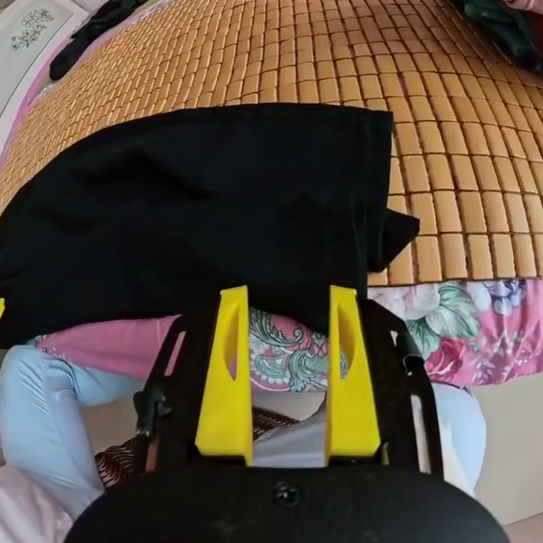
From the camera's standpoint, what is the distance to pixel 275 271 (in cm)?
20.7

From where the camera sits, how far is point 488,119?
0.18 meters

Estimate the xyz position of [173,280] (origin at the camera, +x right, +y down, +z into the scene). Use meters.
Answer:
(-0.095, 0.008, 0.246)

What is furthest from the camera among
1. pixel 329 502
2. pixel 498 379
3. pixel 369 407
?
pixel 498 379

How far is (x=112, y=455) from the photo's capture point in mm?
343

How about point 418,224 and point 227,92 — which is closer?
point 418,224

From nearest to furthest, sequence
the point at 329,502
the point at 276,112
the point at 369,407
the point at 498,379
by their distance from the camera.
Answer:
the point at 329,502 < the point at 369,407 < the point at 498,379 < the point at 276,112

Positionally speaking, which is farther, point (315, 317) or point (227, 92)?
point (227, 92)

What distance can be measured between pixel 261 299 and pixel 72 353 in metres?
0.33

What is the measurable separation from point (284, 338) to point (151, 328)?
0.488 ft

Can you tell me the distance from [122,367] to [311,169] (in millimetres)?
315

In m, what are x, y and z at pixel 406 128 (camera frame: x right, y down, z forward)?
(0.122, -0.134, 0.204)

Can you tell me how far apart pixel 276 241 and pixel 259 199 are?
43 millimetres

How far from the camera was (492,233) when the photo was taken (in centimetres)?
16.6

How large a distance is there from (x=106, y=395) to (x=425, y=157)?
26.71 inches

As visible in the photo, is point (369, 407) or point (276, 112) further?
point (276, 112)

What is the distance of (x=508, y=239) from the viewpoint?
0.16 m

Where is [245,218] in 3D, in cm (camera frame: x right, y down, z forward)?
(-2.3, -4.6, 22.5)

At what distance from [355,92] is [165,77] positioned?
320 mm

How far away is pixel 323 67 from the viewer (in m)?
0.25

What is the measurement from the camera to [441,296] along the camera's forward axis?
0.18 m

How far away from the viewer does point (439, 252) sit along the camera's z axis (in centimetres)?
18.0

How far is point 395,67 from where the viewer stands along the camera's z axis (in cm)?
21.8
